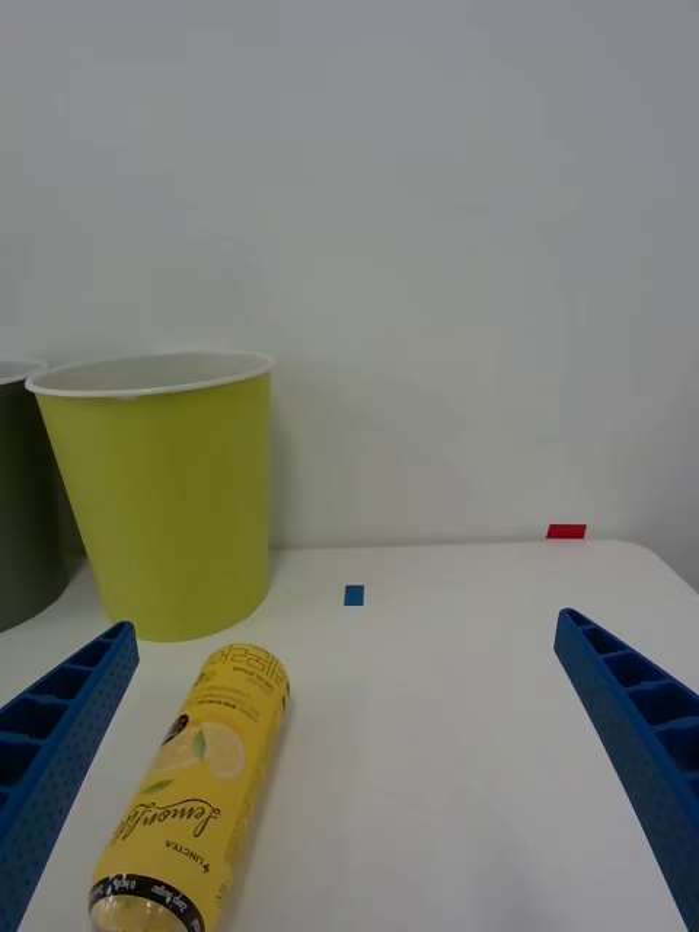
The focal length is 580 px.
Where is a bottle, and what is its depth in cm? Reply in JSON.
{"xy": [181, 842], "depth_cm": 26.2}
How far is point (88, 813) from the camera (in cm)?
34.4
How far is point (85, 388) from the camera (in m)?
0.530
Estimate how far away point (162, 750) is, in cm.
31.5
